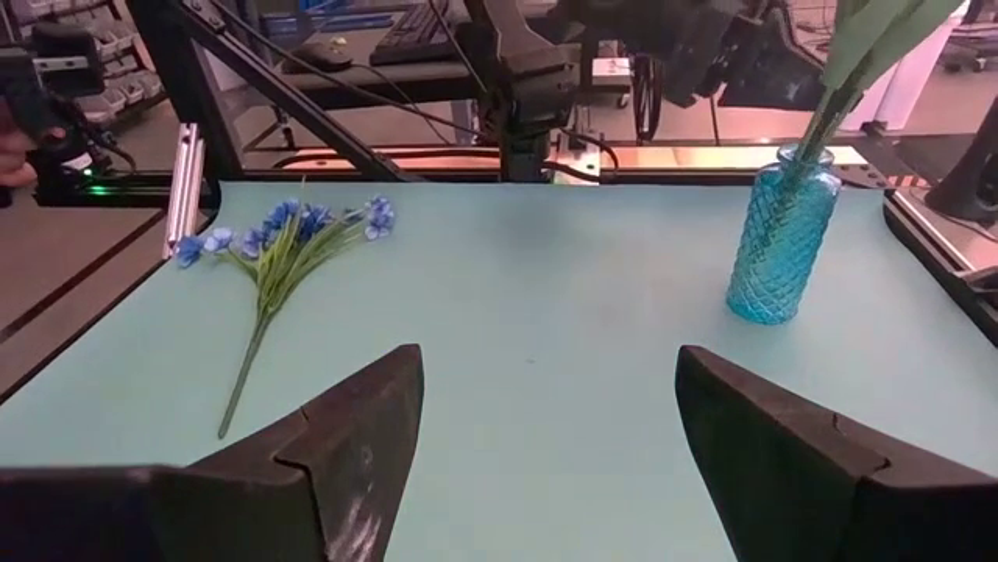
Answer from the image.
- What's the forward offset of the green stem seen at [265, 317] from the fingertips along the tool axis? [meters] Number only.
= 0.30
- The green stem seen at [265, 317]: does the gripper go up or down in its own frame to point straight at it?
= down
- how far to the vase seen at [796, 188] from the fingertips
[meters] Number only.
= 0.31
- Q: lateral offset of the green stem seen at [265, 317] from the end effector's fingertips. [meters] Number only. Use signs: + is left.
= 0.22
